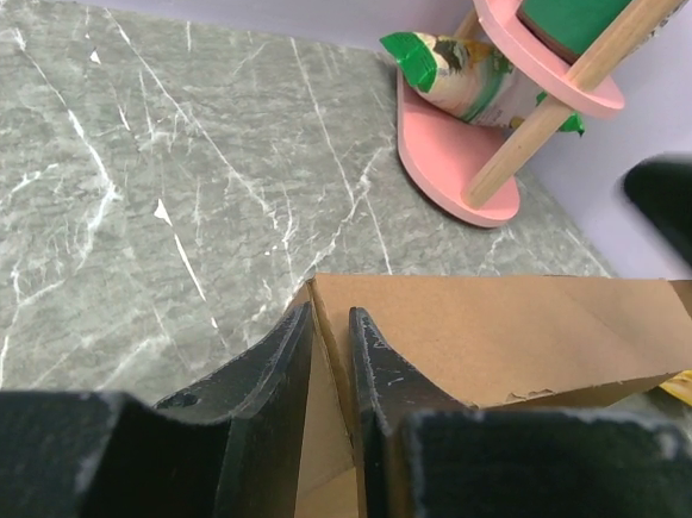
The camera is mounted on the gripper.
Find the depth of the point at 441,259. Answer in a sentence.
I'd estimate 503 mm.

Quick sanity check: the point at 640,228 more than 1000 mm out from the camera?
No

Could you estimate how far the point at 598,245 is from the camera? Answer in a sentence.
I'd estimate 729 mm.

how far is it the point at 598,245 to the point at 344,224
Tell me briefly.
~478 mm

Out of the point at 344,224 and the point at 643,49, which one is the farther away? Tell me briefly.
The point at 643,49, by depth.

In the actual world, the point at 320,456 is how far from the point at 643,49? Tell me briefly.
Close to 735 mm.

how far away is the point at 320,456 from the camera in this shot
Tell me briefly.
About 140 mm.

